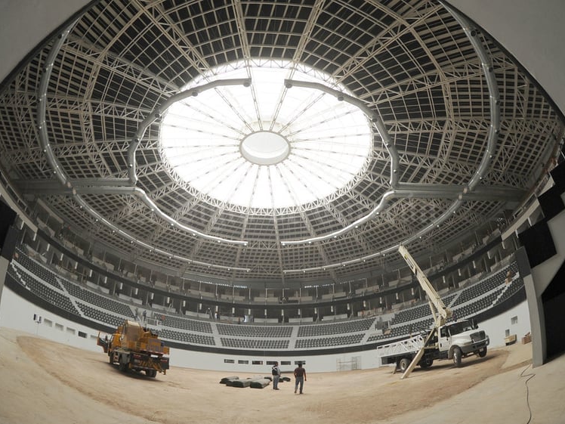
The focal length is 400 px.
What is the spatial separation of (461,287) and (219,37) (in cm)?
3943

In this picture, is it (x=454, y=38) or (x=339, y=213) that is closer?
(x=454, y=38)

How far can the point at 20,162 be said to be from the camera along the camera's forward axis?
113 ft

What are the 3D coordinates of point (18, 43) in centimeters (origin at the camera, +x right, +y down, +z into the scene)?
(-587, -374, 889)

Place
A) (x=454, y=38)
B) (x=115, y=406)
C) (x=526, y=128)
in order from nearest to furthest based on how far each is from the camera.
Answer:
(x=115, y=406), (x=454, y=38), (x=526, y=128)

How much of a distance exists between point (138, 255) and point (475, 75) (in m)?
46.0

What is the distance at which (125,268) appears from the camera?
190ft

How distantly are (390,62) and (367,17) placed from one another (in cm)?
420

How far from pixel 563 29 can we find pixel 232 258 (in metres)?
52.3

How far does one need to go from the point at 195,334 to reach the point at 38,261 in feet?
72.9

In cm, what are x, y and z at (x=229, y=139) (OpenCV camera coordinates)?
(-499, -678, 3756)

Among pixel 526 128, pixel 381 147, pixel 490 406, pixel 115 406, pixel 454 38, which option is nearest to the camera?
pixel 490 406

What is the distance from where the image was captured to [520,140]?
105 feet

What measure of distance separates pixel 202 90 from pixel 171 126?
6677 mm

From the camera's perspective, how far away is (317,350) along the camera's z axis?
53599mm

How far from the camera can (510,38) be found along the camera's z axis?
916 centimetres

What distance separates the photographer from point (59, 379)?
61.3 feet

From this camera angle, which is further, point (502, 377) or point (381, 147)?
point (381, 147)

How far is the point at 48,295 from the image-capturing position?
38889mm

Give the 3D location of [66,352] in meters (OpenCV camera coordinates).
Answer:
(-14.89, 9.67, 27.53)

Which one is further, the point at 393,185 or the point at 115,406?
the point at 393,185

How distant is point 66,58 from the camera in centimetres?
2644

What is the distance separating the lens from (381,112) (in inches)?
1277
